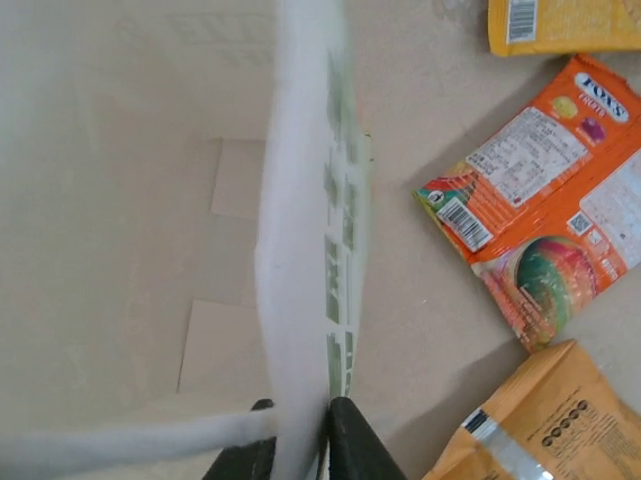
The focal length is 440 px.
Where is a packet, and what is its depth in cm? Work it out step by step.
Pixel: (550, 213)
Opposite edges: (505, 127), (628, 270)
Span in the image = sqrt((628 - 505)**2 + (270 - 127)**2) = 189 px
Physical span ~ 12.0 cm
Distance = focal length * physical span / span in the image = 440 * 12.0 / 189 = 27.9 cm
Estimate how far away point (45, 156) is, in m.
0.284
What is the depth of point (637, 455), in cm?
26.2
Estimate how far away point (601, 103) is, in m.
0.285
